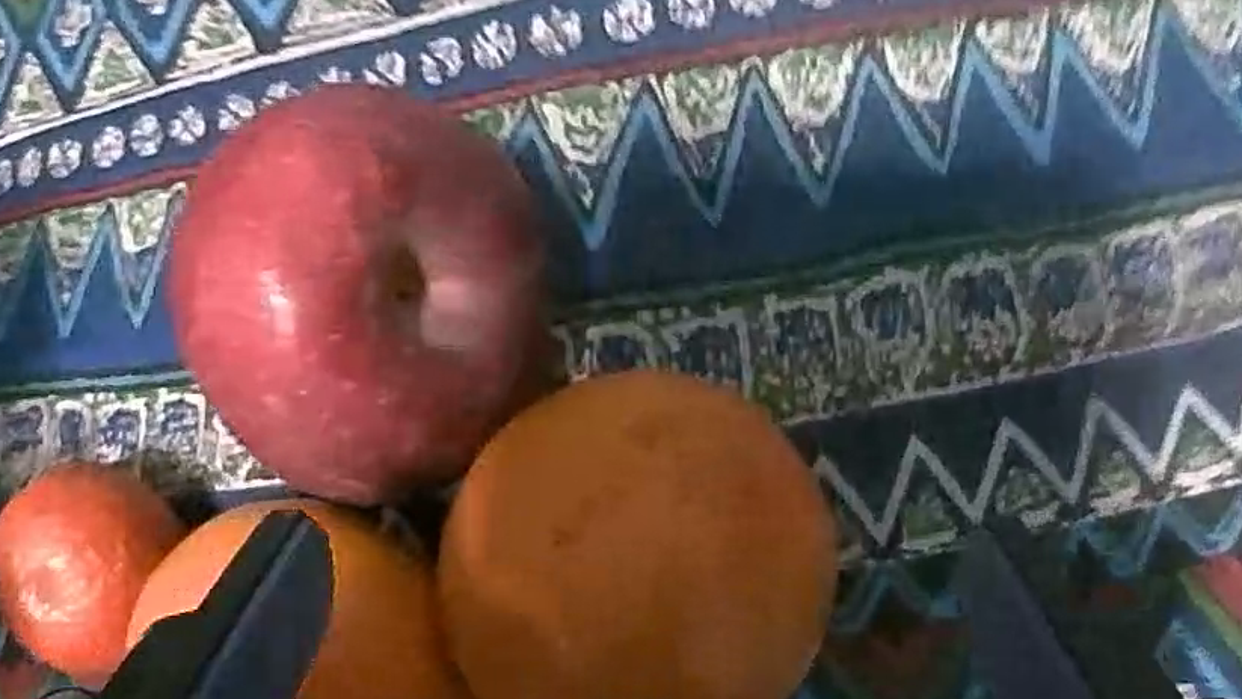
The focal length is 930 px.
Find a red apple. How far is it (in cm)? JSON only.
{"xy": [365, 292], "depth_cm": 13.6}
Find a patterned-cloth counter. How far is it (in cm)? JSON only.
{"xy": [1135, 156], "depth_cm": 17.1}
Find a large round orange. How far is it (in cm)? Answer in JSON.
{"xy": [637, 571], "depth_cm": 12.2}
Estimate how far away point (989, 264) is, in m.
0.174
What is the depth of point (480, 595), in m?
0.131
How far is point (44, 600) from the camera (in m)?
0.151
